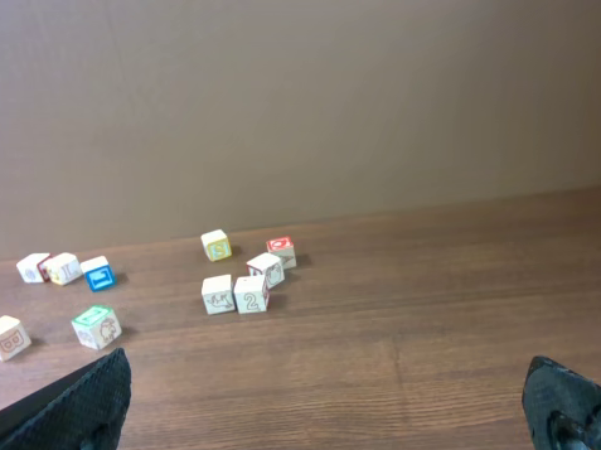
Would it be wrong to say the neighbour cube at pixel column 97, row 327 is in the right half of the picture? Answer in JSON.
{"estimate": "yes"}

Which way would a fan aimed from the neighbour cube at pixel column 97, row 327 at the pale cube at pixel column 218, row 285 push the air, right or left as seen by the camera? Answer in JSON.
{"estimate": "right"}

